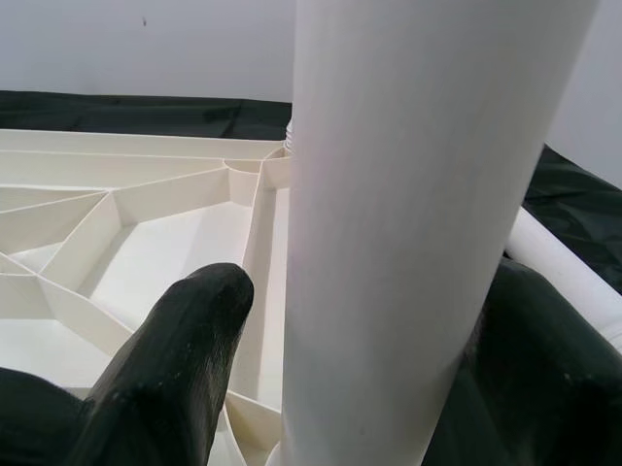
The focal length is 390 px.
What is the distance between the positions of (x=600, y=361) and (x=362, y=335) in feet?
0.116

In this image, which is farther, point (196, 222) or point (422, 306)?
point (196, 222)

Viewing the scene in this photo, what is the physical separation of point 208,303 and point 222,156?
31.9 cm

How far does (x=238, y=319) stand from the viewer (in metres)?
0.088

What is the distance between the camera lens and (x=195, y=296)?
74 mm

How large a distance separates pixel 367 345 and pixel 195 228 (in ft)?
0.923

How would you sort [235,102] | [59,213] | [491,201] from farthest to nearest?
1. [235,102]
2. [59,213]
3. [491,201]

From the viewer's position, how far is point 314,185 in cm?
6.0

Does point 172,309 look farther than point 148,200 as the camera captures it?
No

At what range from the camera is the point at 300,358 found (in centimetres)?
7.6

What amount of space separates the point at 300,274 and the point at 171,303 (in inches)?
0.97

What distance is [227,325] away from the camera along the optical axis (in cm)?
8.0

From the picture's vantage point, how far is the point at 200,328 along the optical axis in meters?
0.068

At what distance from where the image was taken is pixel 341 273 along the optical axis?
62 mm

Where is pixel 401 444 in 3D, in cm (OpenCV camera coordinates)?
(1.8, 4.3, 7.8)

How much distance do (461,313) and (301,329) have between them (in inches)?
1.10

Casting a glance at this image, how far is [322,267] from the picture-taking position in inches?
2.51

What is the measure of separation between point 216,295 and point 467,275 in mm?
47

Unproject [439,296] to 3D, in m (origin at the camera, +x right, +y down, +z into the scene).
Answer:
(0.020, 0.011, 0.061)

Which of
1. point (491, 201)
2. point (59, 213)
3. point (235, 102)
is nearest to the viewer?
point (491, 201)

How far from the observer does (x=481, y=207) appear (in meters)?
0.056

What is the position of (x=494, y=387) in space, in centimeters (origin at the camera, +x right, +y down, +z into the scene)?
(3.5, 3.0, 7.4)

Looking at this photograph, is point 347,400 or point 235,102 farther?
point 235,102
